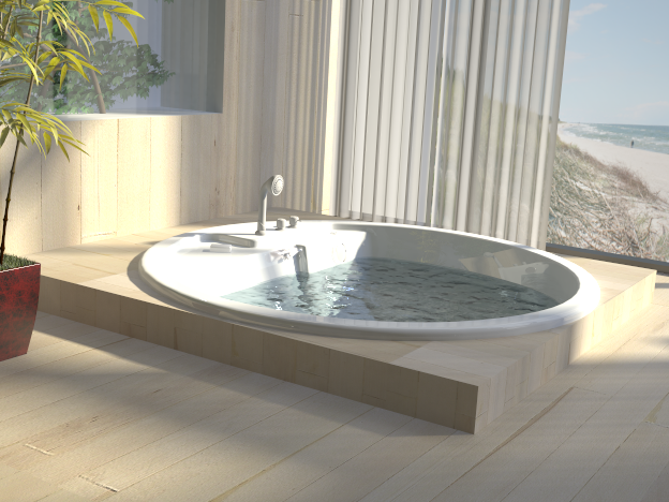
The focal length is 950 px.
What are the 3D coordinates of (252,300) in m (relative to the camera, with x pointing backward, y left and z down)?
(-3.32, 0.29, 0.17)

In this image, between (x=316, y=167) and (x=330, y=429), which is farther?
(x=316, y=167)

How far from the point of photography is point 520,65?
431 centimetres

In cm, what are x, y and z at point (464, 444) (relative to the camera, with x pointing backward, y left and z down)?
(-226, -31, 46)

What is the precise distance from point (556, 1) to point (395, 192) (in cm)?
121

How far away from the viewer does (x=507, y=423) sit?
240 centimetres

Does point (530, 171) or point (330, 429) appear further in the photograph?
point (530, 171)

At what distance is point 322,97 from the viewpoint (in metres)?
4.78

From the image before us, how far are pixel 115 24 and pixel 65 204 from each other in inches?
28.3

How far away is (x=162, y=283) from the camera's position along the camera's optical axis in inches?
116

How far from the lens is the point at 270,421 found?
7.67 ft

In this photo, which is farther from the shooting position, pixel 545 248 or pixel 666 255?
pixel 666 255

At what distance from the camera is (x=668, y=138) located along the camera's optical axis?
13544mm

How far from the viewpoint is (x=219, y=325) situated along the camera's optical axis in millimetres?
2718

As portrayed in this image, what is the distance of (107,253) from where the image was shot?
3.45 m

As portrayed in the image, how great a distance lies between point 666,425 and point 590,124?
11.8 meters

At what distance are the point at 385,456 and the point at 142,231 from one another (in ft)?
6.48

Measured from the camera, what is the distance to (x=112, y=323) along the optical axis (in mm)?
2959

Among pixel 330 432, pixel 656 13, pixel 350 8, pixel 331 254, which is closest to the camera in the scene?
pixel 330 432

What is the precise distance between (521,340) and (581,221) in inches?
464

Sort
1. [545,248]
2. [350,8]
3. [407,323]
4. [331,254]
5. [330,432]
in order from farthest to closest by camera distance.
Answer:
1. [350,8]
2. [545,248]
3. [331,254]
4. [407,323]
5. [330,432]

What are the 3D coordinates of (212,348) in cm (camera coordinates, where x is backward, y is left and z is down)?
(-274, 35, 28)

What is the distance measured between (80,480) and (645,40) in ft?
42.2
